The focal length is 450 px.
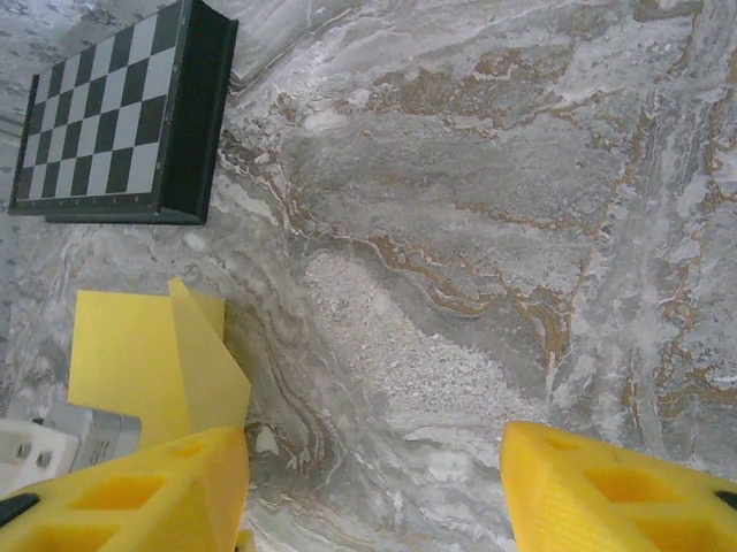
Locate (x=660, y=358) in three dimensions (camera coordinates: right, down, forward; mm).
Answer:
(116, 33, 178)

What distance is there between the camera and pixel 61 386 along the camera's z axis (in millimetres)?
496

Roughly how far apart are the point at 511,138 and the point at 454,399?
0.135m

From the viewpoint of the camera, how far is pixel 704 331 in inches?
6.72

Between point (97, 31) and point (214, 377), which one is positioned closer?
point (214, 377)

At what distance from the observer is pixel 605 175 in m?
0.198

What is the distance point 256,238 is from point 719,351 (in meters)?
0.277

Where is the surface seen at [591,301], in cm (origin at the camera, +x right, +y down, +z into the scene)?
(9.7, 1.1, 19.5)

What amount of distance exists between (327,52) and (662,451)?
0.301 m

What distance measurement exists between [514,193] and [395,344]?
0.101 meters

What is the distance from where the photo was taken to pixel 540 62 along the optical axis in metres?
0.222

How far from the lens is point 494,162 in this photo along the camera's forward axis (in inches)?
9.06

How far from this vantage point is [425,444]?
23.3 centimetres

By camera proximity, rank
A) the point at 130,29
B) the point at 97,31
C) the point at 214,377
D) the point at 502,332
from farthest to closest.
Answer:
the point at 97,31 → the point at 130,29 → the point at 214,377 → the point at 502,332

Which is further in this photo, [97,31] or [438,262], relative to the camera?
[97,31]

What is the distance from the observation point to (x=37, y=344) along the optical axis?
553mm

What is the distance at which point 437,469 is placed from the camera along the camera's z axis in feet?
0.744
